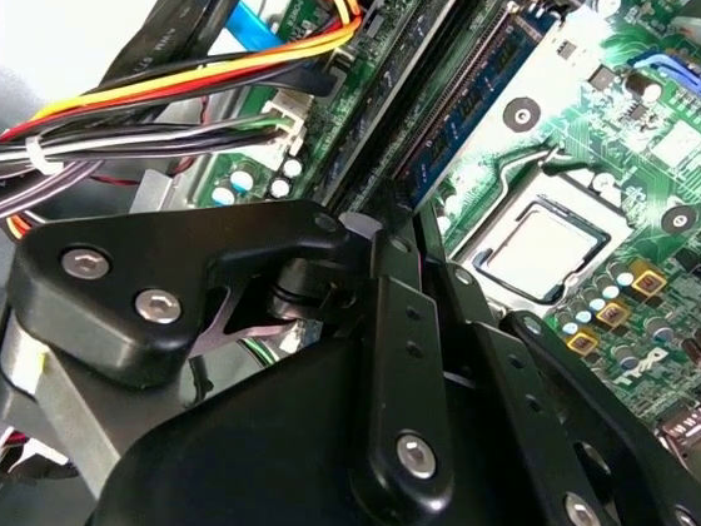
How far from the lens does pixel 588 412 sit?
102 millimetres

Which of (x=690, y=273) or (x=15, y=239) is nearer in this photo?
(x=15, y=239)

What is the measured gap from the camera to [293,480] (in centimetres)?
6.3

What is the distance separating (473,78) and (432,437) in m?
0.12

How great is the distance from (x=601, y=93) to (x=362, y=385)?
0.429 feet

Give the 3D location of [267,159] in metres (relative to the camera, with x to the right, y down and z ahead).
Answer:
(-0.025, -0.031, 0.147)

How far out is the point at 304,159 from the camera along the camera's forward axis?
165mm

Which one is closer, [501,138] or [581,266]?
[501,138]

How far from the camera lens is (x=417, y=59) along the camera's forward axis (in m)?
0.13

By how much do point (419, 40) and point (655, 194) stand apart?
0.357 feet

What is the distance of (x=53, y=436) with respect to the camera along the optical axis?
0.274 ft

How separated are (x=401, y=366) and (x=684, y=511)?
0.05m

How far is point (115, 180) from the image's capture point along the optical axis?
0.636 feet

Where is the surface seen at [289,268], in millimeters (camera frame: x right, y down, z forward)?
(-13, 1, 111)

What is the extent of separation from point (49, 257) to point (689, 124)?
0.598 ft

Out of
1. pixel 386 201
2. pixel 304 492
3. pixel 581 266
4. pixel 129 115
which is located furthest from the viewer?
pixel 581 266

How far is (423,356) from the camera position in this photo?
0.278 feet

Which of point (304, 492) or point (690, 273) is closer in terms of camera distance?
point (304, 492)

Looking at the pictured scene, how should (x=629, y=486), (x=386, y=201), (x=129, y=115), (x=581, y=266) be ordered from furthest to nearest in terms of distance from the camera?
(x=581, y=266) → (x=386, y=201) → (x=129, y=115) → (x=629, y=486)

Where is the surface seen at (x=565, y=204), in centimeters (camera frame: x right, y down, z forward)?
(7.5, -2.0, 17.1)

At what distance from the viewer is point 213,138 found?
125mm

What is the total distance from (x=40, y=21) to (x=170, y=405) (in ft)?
0.52

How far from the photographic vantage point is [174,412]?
74 millimetres
